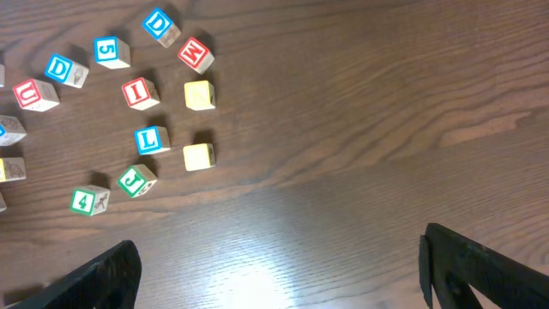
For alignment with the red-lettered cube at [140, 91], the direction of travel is left.
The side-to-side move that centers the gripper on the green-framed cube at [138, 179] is 6.7 inches to the left.
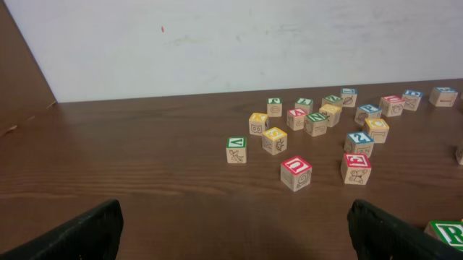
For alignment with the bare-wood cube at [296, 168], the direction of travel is right.
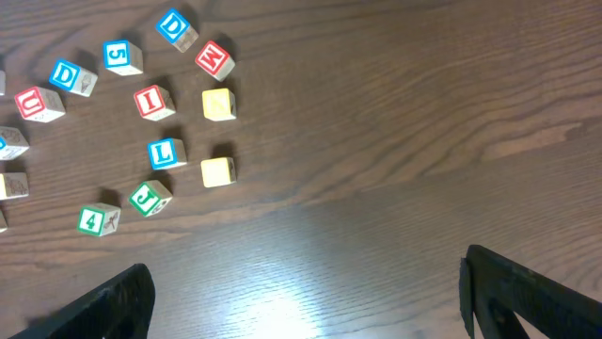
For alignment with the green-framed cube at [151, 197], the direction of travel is left.
